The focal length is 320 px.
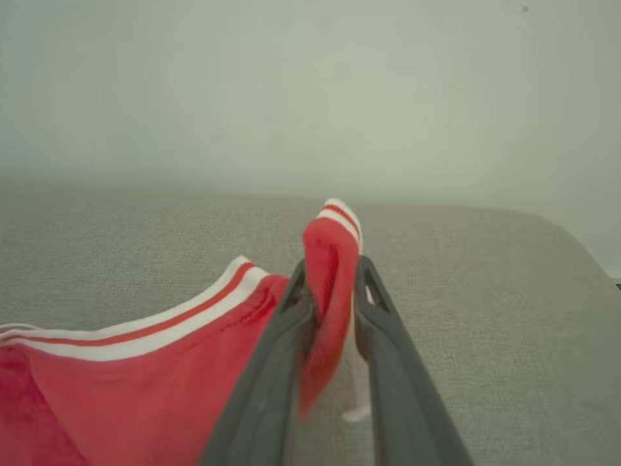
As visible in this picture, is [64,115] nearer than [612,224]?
Yes

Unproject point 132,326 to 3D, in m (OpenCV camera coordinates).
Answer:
(-0.125, 0.066, 0.232)

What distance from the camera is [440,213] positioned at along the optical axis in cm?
37.1

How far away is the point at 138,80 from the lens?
43.6 centimetres

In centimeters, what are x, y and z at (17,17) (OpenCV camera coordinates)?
(-33.7, -24.8, 39.5)

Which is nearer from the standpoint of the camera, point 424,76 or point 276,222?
point 276,222

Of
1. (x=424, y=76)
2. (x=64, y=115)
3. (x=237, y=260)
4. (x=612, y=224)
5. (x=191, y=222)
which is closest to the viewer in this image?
(x=237, y=260)

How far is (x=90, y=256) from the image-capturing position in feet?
0.944

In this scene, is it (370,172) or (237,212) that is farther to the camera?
(370,172)

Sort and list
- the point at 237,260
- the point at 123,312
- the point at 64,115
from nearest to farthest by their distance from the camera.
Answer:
the point at 123,312, the point at 237,260, the point at 64,115

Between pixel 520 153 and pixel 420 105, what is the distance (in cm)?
18.3

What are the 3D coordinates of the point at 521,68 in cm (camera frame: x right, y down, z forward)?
(27.1, -21.3, 39.3)

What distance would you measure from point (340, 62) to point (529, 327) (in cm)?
36.4

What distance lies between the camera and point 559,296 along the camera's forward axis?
0.274 m

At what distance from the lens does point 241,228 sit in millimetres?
327

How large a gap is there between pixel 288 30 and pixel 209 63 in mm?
106

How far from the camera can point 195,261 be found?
0.942 feet

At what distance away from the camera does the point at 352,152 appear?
1.577 feet

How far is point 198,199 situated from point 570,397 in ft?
1.273

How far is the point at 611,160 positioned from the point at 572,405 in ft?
1.521

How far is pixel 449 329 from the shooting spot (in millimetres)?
239

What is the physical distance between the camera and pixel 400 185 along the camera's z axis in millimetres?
511

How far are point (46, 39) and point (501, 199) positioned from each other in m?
0.667
